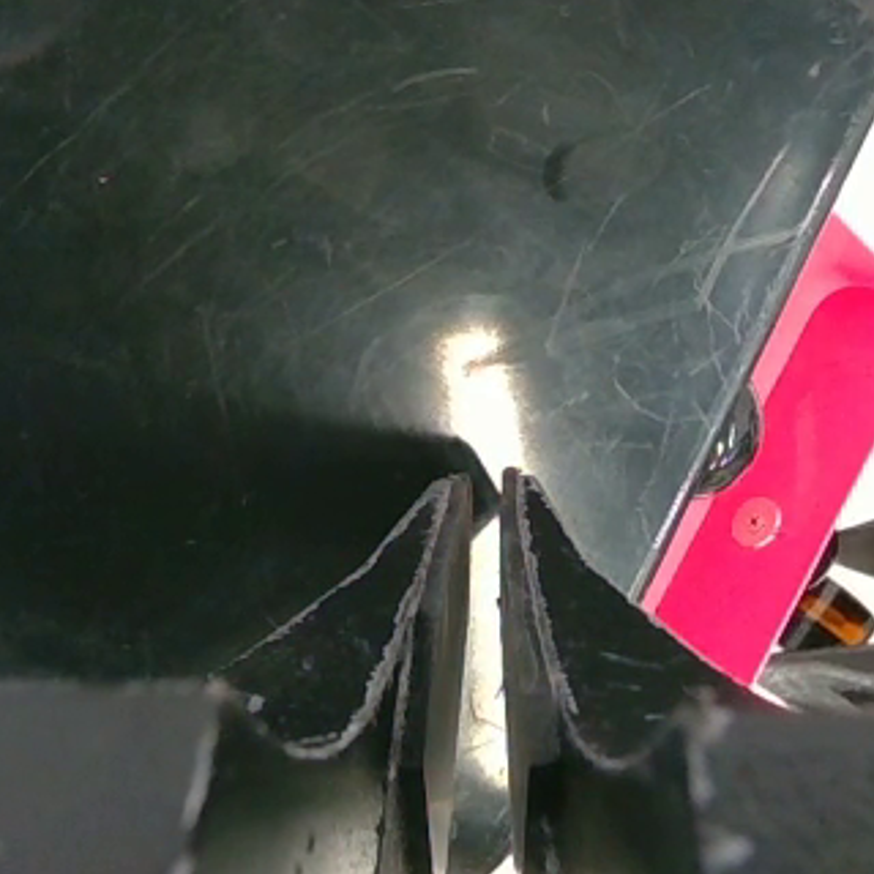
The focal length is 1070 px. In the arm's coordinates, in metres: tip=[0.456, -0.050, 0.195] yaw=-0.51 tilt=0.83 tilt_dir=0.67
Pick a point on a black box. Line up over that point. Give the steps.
Black box: pixel (279, 110)
Spot straight below the gripper: (437, 471)
Offset right in the picture ≈ -0.023 m
Offset up in the picture ≈ 0.053 m
Picture right, in the arm's axes = (cos(yaw), sin(yaw)) = (cos(-0.51), sin(-0.51)) = (0.873, -0.488)
Picture up, in the arm's axes = (-sin(yaw), cos(yaw)) = (0.488, 0.873)
Move = offset right × picture right + offset up × picture up = -0.023 × (0.873, -0.488) + 0.053 × (0.488, 0.873) = (0.006, 0.057) m
Goal = tip + move = (0.456, -0.050) + (0.006, 0.057) = (0.462, 0.007) m
Distance to move = √(0.006² + 0.057²) = 0.057 m
Lined up before moving (within 0.02 m)? 0.057 ≥ 0.02, so no
